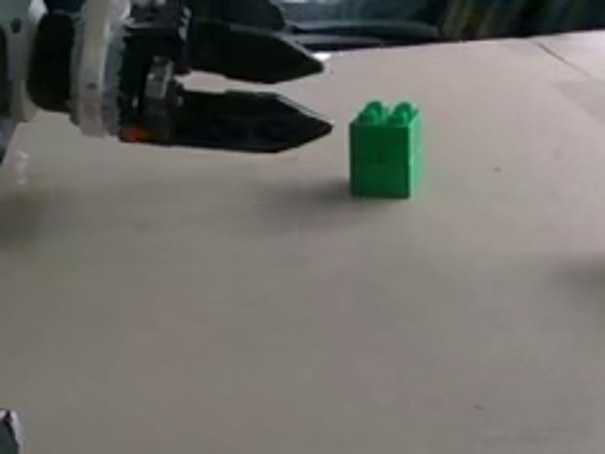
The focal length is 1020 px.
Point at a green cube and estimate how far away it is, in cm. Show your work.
Location: (386, 136)
Opposite edges: (386, 110), (386, 197)
Size in pixels = 197 - 110 = 87 px
Real size ≈ 4.1 cm
Distance from the camera = focal length · real size / size in pixels = 1020 · 4.1 / 87 = 48.1 cm
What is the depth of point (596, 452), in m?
0.302
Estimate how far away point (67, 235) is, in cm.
48.5
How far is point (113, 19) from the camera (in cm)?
46.2
